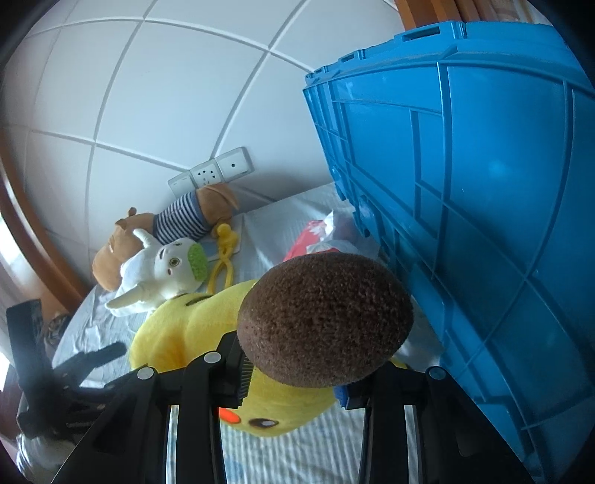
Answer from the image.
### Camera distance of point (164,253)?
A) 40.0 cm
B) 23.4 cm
A

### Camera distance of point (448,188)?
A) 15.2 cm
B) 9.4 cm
B

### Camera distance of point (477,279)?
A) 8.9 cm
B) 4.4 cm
A

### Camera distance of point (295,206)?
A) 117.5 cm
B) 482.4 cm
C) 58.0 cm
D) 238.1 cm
C

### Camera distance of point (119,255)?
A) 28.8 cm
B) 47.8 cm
B

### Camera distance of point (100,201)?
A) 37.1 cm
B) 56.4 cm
B

